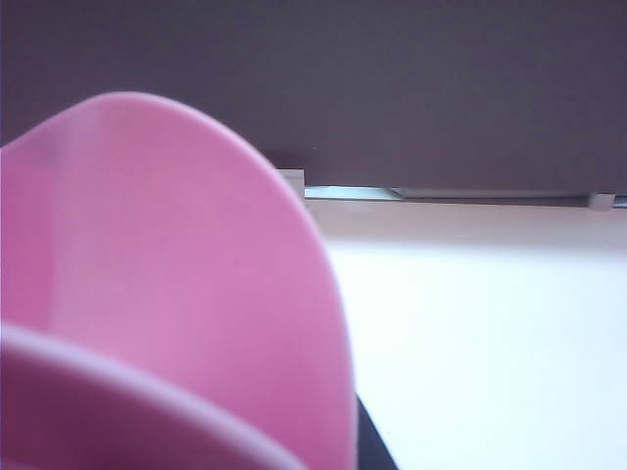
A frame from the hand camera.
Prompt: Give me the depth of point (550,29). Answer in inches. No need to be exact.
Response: 16 inches

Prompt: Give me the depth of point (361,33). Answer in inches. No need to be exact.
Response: 17 inches

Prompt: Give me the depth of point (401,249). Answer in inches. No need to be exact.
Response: 18 inches

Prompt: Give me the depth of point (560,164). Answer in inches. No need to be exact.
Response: 19 inches

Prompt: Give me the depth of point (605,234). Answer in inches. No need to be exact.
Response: 18 inches

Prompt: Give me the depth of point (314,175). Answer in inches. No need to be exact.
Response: 21 inches

